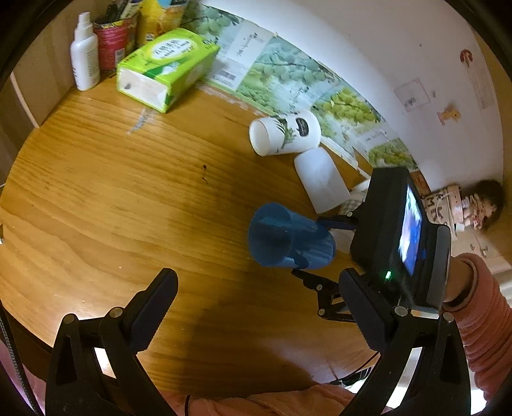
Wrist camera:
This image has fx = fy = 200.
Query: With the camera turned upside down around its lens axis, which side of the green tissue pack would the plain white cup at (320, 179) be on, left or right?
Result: Left
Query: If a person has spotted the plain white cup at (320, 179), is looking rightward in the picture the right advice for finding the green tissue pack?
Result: No
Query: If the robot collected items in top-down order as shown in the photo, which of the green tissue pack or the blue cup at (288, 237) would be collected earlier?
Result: The green tissue pack
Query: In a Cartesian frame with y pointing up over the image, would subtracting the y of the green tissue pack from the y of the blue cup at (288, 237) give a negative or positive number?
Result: Negative
